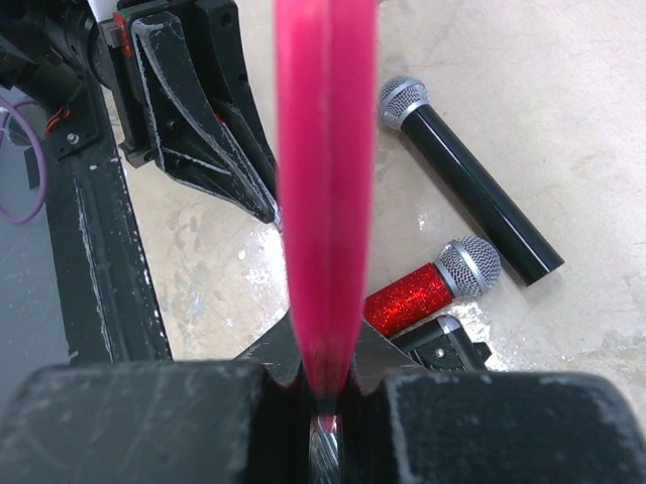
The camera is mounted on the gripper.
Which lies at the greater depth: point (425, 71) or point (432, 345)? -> Point (425, 71).
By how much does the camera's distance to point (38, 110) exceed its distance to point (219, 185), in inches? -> 11.8 in.
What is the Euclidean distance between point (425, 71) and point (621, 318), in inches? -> 11.7 in.
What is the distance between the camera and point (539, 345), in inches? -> 12.8 in.
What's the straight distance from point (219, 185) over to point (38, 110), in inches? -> 18.8 in.
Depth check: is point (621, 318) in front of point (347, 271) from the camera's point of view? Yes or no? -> No.
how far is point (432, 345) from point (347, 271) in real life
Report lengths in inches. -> 9.2 in.
